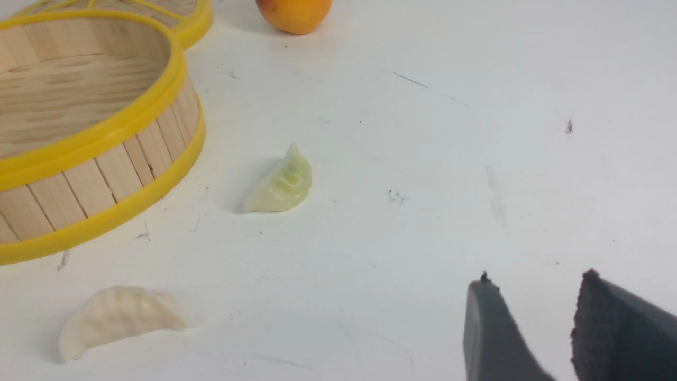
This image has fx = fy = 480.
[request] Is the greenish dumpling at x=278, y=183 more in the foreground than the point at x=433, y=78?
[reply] yes
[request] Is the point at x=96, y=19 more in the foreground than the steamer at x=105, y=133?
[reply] no
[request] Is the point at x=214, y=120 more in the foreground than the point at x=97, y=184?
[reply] no
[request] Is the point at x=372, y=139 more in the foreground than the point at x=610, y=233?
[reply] no
